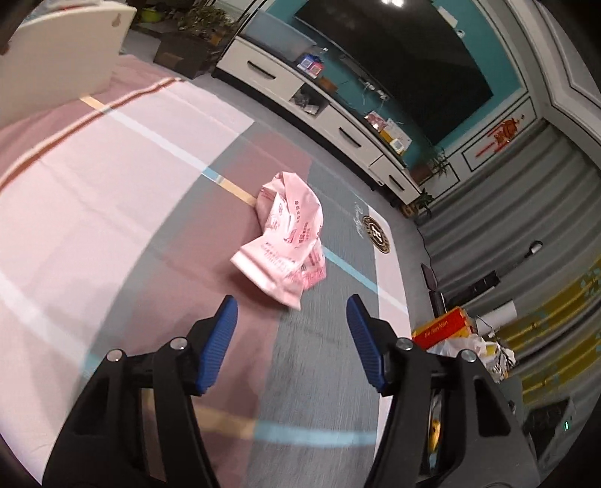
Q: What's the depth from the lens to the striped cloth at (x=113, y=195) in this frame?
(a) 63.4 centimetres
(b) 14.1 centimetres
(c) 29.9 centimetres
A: b
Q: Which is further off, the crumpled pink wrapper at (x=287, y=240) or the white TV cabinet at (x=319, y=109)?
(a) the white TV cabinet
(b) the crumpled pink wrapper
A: a
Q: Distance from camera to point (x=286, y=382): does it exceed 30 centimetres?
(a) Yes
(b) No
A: b
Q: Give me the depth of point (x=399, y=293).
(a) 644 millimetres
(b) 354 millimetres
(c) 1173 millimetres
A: b
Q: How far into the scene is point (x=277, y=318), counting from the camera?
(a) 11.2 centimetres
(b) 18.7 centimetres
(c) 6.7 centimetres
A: b
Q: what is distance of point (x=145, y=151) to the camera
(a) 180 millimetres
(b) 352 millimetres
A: a
